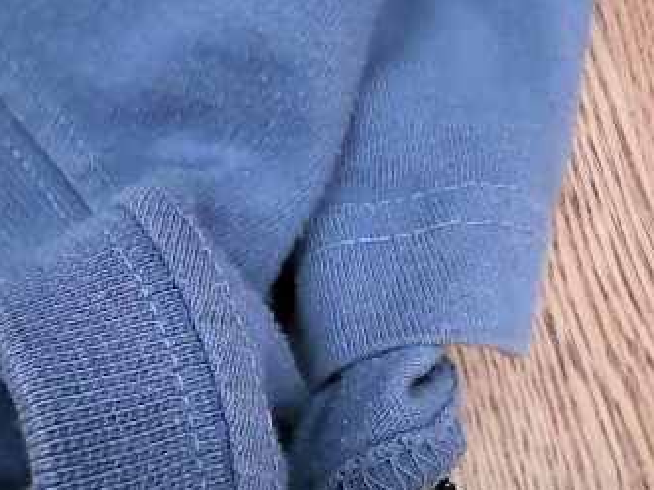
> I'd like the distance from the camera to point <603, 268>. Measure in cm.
~14.2 cm
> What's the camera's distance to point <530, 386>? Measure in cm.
~13.6 cm
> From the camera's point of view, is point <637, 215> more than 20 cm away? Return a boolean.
false
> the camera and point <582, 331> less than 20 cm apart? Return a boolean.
true
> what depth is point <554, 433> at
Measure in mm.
~135 mm
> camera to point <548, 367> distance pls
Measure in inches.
~5.4 in
